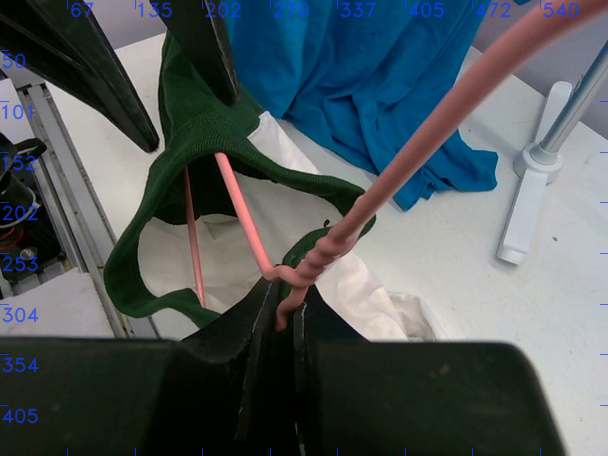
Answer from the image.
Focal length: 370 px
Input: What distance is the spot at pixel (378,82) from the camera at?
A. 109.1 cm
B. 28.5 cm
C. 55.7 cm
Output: C
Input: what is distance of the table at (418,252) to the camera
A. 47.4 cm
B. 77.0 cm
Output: A
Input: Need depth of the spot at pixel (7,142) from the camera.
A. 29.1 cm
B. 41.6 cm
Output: B
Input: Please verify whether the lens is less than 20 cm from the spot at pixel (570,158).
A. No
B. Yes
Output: A
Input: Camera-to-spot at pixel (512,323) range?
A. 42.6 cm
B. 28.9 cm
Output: A
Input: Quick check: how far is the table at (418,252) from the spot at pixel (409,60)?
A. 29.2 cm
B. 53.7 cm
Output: A
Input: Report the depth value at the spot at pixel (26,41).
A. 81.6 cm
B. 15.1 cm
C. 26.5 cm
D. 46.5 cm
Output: B
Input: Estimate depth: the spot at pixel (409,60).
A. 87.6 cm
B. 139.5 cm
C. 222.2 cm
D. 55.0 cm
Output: D
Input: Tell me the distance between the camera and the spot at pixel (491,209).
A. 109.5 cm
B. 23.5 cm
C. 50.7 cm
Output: C
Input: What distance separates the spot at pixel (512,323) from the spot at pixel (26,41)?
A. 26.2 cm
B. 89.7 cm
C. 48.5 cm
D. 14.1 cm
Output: C
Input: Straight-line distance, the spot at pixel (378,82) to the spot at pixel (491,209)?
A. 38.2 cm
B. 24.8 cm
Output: B
